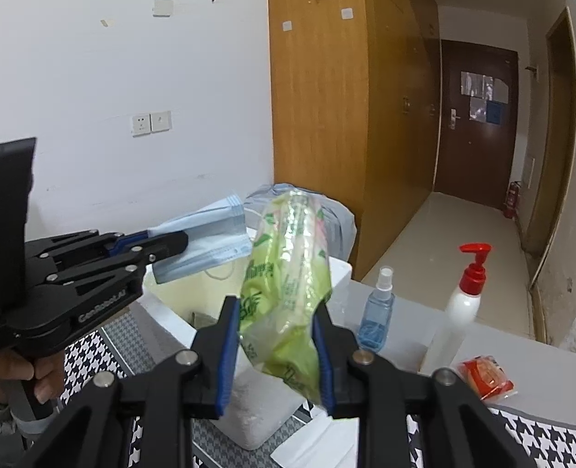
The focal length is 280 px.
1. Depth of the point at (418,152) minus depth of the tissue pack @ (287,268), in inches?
83.7 inches
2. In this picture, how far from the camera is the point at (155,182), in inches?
42.9 inches
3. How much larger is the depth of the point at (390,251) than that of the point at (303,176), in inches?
19.3 inches
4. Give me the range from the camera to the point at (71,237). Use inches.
6.8 inches
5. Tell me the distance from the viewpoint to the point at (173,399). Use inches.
2.3 inches
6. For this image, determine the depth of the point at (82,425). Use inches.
1.8 inches
